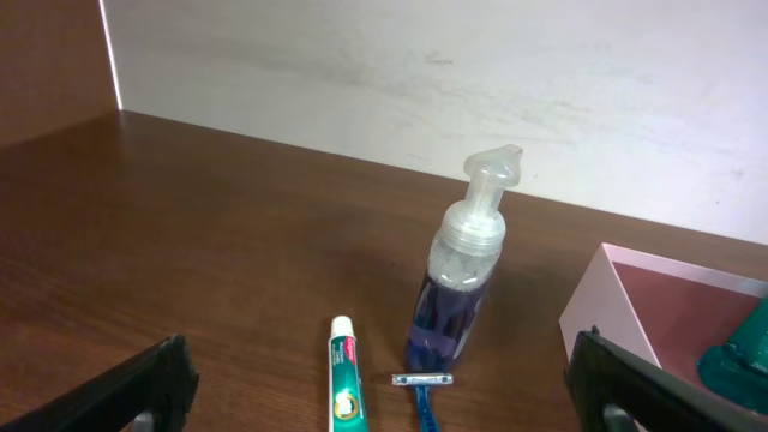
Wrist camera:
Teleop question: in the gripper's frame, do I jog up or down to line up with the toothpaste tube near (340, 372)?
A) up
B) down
B

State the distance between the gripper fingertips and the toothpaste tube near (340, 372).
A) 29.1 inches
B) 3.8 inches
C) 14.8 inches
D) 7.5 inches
D

